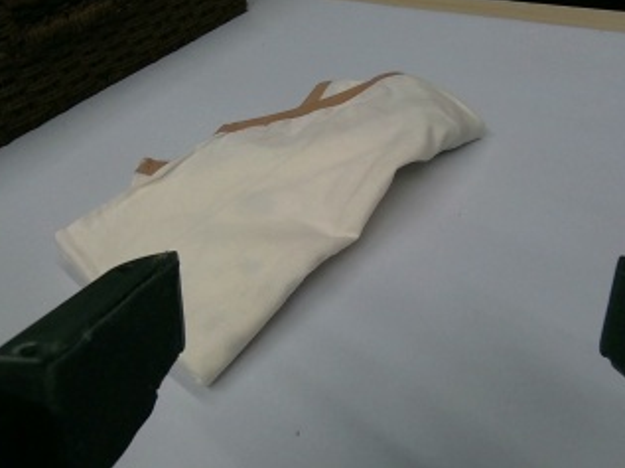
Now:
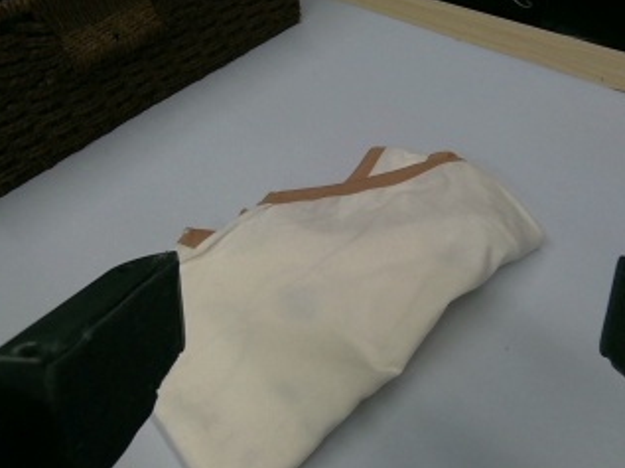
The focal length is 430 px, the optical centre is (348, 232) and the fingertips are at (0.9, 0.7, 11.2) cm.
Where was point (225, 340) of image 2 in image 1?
[186, 240]
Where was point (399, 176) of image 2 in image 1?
[345, 96]
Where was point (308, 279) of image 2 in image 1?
[264, 183]
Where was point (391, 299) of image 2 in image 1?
[343, 183]
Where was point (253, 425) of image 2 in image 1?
[217, 298]
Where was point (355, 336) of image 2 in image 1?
[311, 218]
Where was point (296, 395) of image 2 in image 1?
[258, 267]
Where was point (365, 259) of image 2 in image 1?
[318, 159]
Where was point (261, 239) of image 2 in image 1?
[217, 160]
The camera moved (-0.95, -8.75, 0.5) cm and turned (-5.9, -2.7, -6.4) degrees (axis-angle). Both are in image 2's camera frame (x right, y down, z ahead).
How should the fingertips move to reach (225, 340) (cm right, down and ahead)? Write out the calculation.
Same point in image 1: (186, 240)
Lens distortion: small
Corrected for the turn = (186, 240) rotated by (5.9, 2.7, 6.4) degrees = (210, 179)
Disparity in y = 179 - 340 = -161 px
Pixels from centre = 179 - 232 = -53 px
Depth = (focal length * move down - pixels from centre * move ahead) / disparity = (430 * (-8.75) - (-53) * 0.5) / (-161) = (-3762.5 - (-26.5)) / (-161) = -3736 / (-161) = 23.2 cm
Right of the camera = (x - centre x) * depth / focal length = (225 - 348) * 23.2 / 430 = -6.6 cm
Down from the camera = (y - centre y) * depth / focal length = (340 - 232) * 23.2 / 430 = 5.8 cm
Offset = (right, down, depth) - fingertips = (-6.6, 5.8, 23.2) - (0.9, 0.7, 11.2) = (-7.5, 5.1, 12.0) cm
Would the fingertips close on that exact spot? no
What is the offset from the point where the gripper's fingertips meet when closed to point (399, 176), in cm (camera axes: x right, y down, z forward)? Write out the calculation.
Same point in image 1: (345, 96)
Lens distortion: small
Corrected for the turn = (345, 96) rotated by (5.9, 2.7, 6.4) degrees = (384, 47)
Disparity in y = 47 - 176 = -129 px
Pixels from centre = 47 - 232 = -185 px
Depth = (focal length * move down - pixels from centre * move ahead) / disparity = (430 * (-8.75) - (-185) * 0.5) / (-129) = (-3762.5 - (-92.5)) / (-129) = -3670 / (-129) = 28.4 cm
Right of the camera = (x - centre x) * depth / focal length = (399 - 348) * 28.4 / 430 = 3.4 cm
Down from the camera = (y - centre y) * depth / focal length = (176 - 232) * 28.4 / 430 = -3.7 cm
Offset = (right, down, depth) - fingertips = (3.4, -3.7, 28.4) - (0.9, 0.7, 11.2) = (2.5, -4.4, 17.2) cm
Would the fingertips close on that exact spot? no
